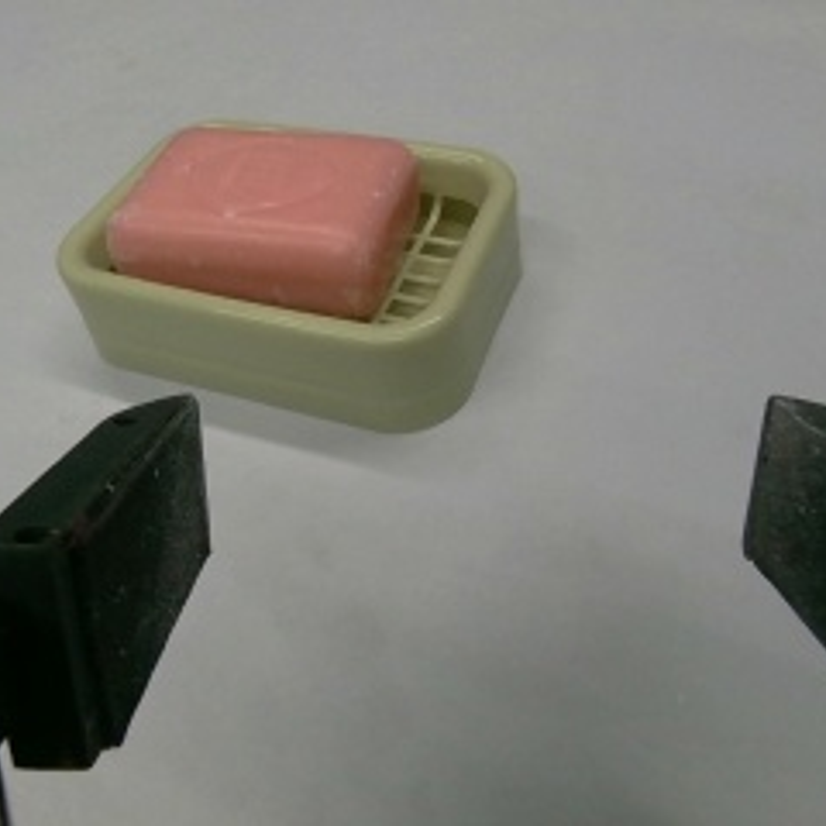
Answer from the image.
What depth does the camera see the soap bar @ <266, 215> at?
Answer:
19.3 cm.
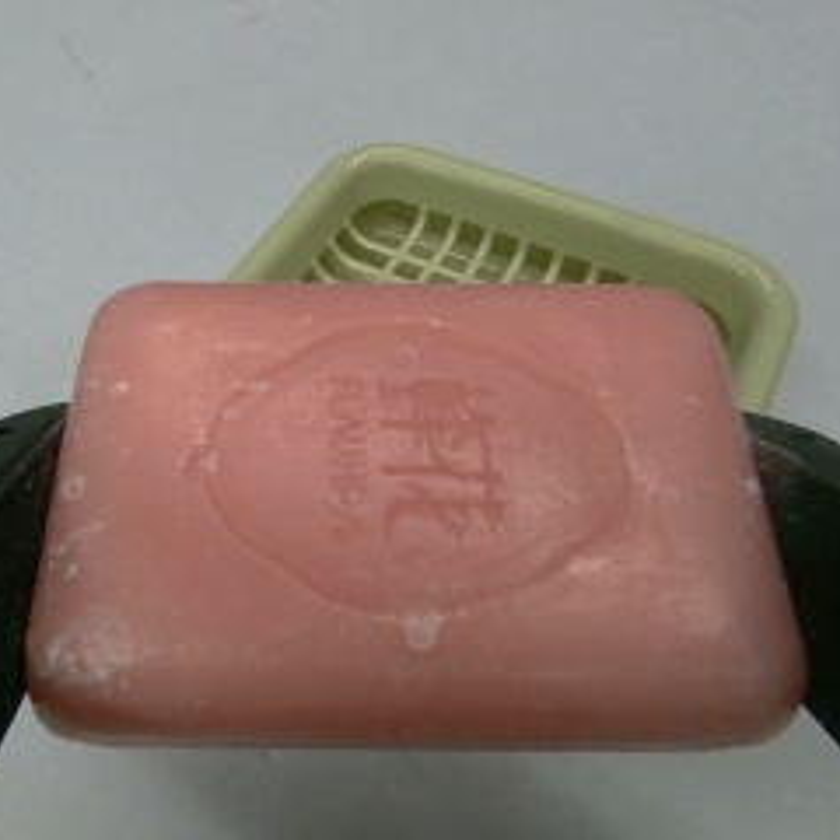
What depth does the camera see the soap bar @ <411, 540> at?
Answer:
7.3 cm.
